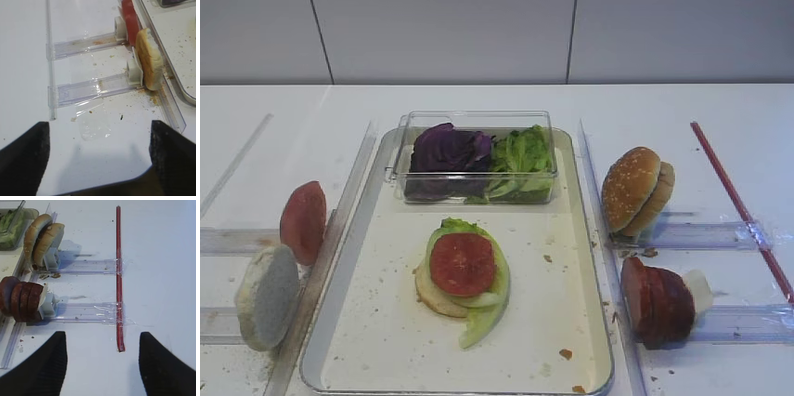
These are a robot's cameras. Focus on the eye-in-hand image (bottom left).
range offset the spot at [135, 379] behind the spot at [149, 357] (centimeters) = 18
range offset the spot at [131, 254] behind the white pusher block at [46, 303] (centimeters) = 11
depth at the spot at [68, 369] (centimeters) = 29
